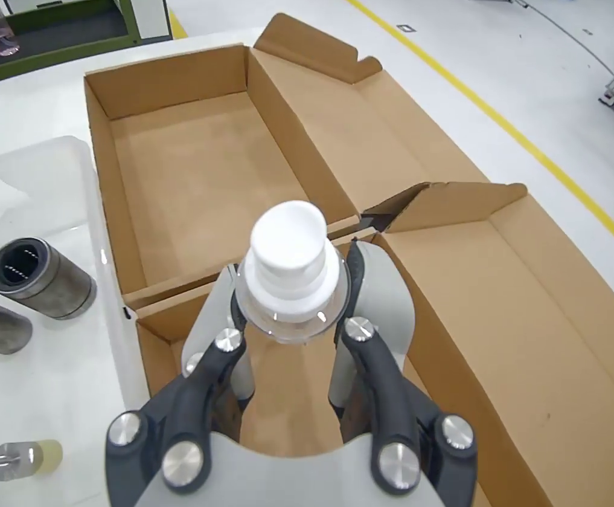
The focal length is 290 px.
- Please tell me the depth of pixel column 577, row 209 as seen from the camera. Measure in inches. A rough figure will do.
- 53in
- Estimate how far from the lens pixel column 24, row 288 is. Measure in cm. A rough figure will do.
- 21cm
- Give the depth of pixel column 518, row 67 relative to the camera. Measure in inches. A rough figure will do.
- 85in
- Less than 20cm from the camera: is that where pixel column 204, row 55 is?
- Nope
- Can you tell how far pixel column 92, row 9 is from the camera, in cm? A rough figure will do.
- 90cm
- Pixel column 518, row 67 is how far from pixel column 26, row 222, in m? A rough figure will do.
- 3.02m
